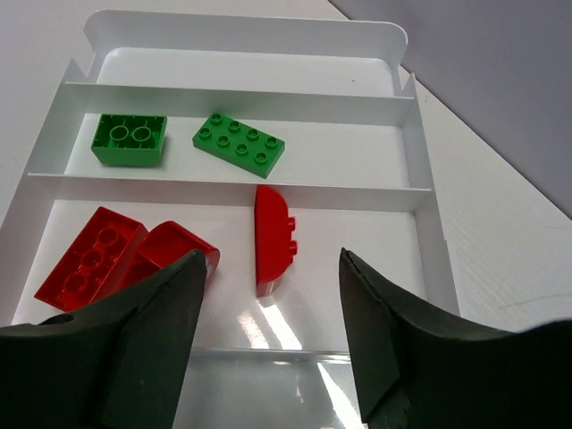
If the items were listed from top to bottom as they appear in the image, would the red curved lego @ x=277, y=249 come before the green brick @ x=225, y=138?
No
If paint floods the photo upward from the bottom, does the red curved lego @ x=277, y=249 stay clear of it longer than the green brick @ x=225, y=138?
No
